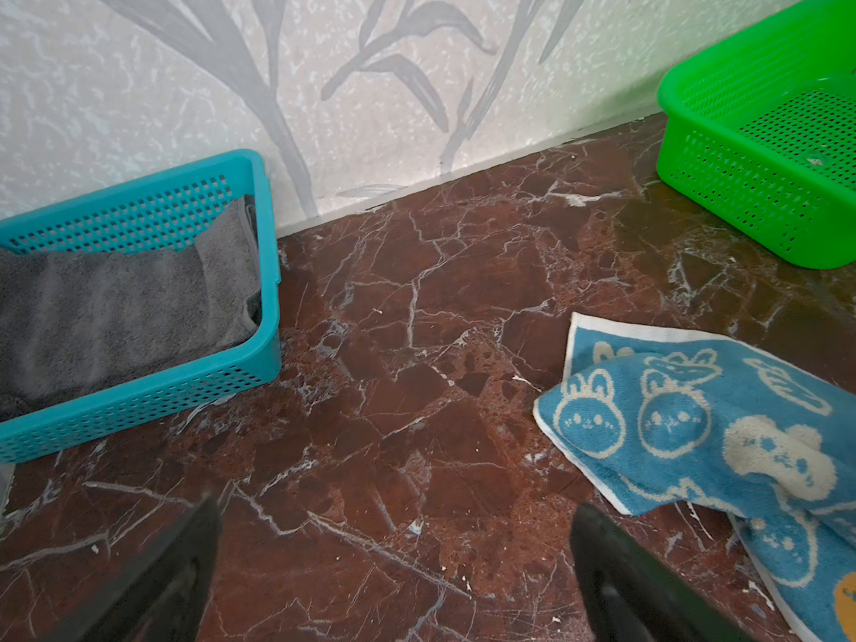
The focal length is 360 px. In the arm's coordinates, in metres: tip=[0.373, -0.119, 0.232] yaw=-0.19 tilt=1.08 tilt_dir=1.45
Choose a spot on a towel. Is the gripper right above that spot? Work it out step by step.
Towel: pixel (681, 415)
Spot straight below the gripper: (427, 569)
Error right in the image ≈ 0.177 m
Error up in the image ≈ 0.074 m
Image right, in the arm's axes = (cos(yaw), sin(yaw)) = (cos(-0.19), sin(-0.19)) = (0.982, -0.189)
Image up, in the arm's axes = (-sin(yaw), cos(yaw)) = (0.189, 0.982)
Move = error right · image right + error up · image up = 0.177 · (0.982, -0.189) + 0.074 · (0.189, 0.982) = (0.188, 0.039) m
New position = tip + move = (0.373, -0.119) + (0.188, 0.039) = (0.561, -0.080) m
Distance to move = √(0.188² + 0.039²) = 0.192 m
Lined up (within 0.02 m)? 0.192 ≥ 0.02, so no
